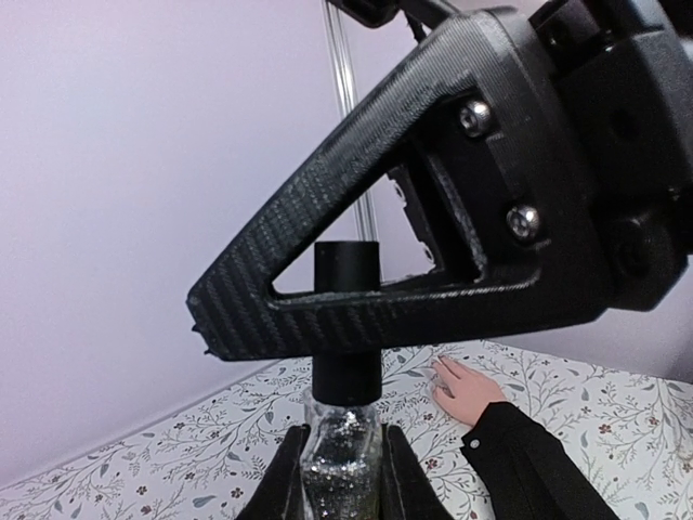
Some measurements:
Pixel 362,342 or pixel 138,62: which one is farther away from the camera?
The more distant is pixel 138,62.

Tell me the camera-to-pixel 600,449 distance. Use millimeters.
It's 330 mm away.

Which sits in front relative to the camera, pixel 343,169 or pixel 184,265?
Pixel 343,169 is closer to the camera.

